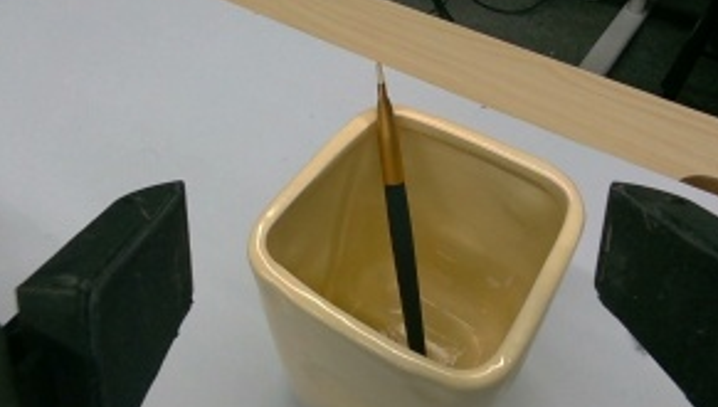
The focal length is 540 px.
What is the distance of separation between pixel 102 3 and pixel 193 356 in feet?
1.082

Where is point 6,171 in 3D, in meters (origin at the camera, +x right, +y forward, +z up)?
(-0.214, 0.318, 0.019)

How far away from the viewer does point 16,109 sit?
1.154 feet

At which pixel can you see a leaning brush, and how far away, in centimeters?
[398, 215], 18.9 centimeters

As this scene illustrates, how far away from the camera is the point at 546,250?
0.614ft

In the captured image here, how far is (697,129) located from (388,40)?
0.760 ft

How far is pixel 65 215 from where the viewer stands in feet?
0.978

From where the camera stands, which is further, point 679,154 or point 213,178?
point 679,154

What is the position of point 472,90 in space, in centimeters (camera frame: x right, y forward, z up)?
(8.3, 39.4, 8.4)

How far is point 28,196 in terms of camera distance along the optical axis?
306 mm

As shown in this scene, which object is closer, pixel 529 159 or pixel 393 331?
pixel 529 159

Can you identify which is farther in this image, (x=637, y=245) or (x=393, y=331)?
(x=393, y=331)

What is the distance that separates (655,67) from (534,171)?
4.812ft

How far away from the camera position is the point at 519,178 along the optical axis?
0.581 feet

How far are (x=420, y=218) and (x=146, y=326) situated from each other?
0.153 m

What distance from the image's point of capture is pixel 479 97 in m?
0.388

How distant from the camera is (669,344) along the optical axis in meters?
0.083

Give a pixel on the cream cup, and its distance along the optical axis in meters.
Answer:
(477, 257), 0.223 meters

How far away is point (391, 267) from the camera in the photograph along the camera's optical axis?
25.4cm
